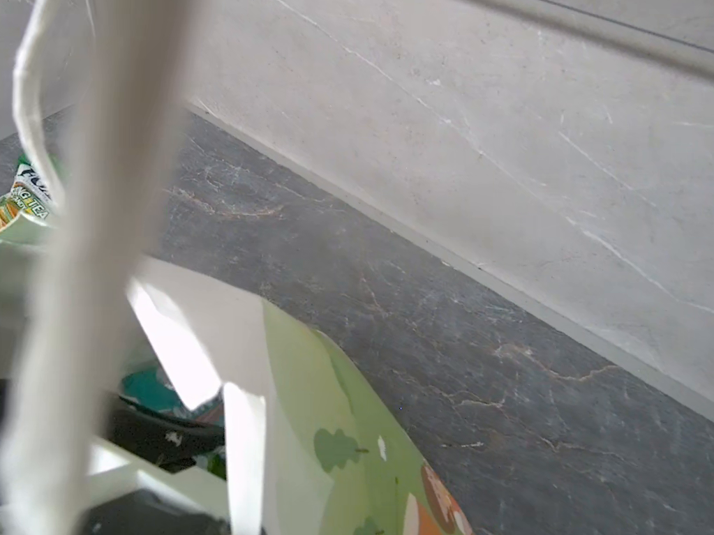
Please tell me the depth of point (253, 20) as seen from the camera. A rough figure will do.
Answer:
Around 530 mm.
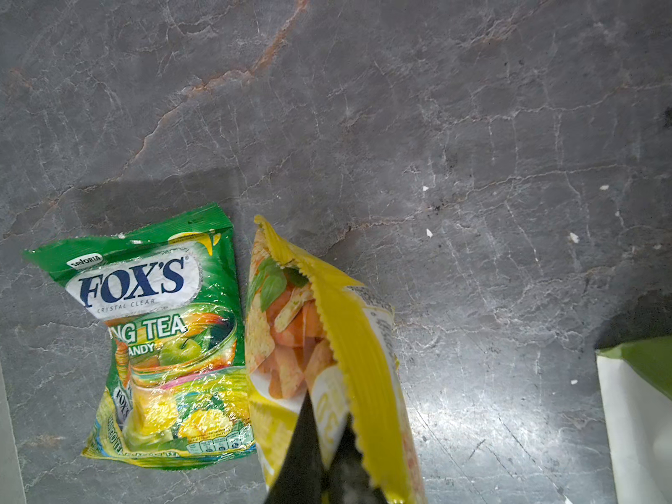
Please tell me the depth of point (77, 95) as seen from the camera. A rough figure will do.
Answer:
Around 204 mm.
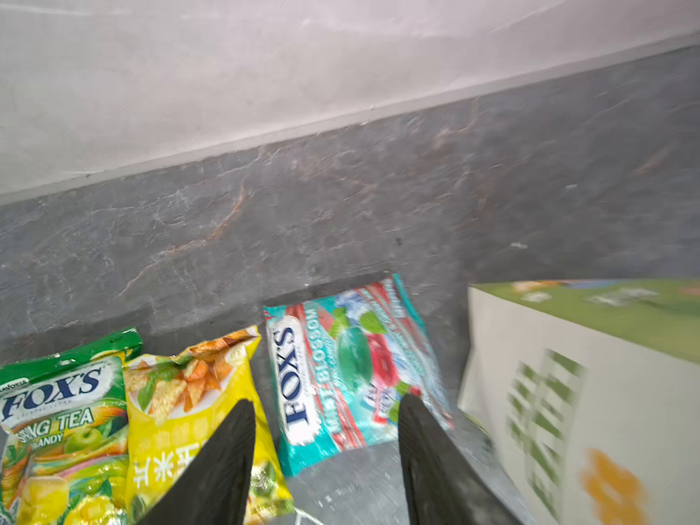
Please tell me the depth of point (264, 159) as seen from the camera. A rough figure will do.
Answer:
Around 370 mm.
